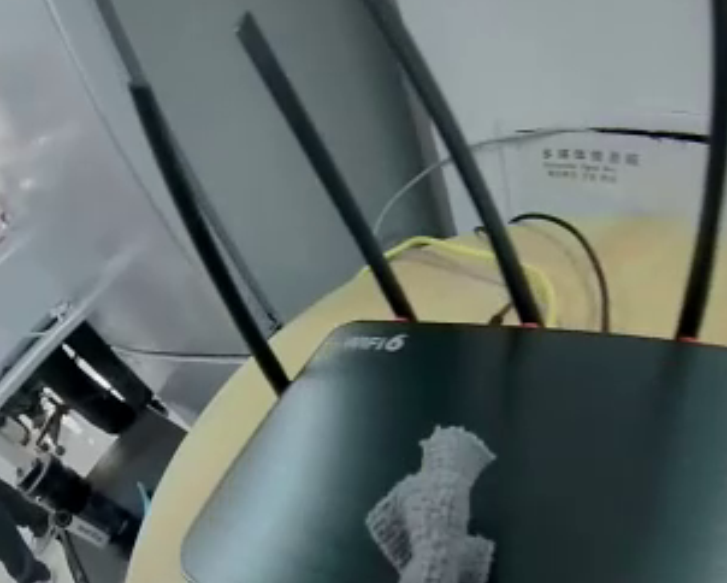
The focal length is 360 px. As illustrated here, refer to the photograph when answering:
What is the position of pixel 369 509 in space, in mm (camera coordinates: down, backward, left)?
(80, -119, 0)

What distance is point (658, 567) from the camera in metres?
0.062

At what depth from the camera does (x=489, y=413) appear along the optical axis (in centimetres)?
13.7

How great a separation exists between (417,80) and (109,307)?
0.608 meters

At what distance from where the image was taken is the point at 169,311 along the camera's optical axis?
0.449 metres

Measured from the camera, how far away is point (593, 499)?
89 mm

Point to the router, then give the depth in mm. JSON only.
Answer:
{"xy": [615, 468], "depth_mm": 95}

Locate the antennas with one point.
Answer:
(718, 92)

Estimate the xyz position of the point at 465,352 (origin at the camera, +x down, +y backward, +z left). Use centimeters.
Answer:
(2.9, -17.4, -5.0)

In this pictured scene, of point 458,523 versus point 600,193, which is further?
point 600,193

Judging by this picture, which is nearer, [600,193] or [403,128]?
[600,193]

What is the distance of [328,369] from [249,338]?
0.159ft

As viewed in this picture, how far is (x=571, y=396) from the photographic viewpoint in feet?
0.421

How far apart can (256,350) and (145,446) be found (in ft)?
2.407

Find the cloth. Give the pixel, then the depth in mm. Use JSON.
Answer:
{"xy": [432, 521], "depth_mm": 83}

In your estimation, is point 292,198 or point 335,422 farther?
point 292,198

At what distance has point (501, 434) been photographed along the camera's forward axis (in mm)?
126

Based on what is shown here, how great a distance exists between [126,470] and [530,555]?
0.884 m

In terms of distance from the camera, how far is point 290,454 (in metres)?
0.161

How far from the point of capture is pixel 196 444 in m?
0.267
